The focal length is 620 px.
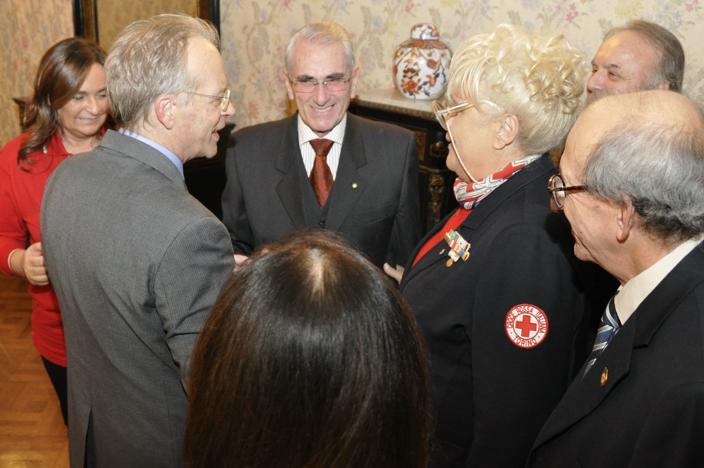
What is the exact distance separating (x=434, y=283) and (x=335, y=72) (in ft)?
3.74

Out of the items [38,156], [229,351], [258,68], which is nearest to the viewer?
[229,351]

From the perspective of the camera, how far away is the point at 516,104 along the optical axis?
1684mm

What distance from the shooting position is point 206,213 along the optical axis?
1.42 meters

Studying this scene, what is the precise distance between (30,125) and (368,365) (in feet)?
7.08

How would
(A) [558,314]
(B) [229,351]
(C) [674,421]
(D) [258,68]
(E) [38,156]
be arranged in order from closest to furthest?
(B) [229,351]
(C) [674,421]
(A) [558,314]
(E) [38,156]
(D) [258,68]

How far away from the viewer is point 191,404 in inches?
34.9

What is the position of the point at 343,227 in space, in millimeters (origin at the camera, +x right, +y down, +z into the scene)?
(-36, -25, 2483)

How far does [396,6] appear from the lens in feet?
12.6

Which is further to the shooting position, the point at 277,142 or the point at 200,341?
the point at 277,142

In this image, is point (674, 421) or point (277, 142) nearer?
point (674, 421)

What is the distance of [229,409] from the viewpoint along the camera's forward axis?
820mm

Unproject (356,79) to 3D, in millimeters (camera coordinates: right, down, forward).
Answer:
(16, -661, 2617)

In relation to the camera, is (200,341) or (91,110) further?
(91,110)

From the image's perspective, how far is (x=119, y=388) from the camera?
1.53m

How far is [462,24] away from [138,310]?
2.75 meters

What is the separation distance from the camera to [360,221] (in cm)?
249

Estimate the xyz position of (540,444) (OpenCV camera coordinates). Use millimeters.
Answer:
(424, 472, 1421)

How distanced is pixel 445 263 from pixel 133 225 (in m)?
0.85

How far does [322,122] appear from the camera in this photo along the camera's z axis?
8.22 feet

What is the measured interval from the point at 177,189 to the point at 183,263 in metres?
0.21

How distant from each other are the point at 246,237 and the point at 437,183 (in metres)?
1.12

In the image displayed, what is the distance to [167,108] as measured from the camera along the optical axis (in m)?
1.59
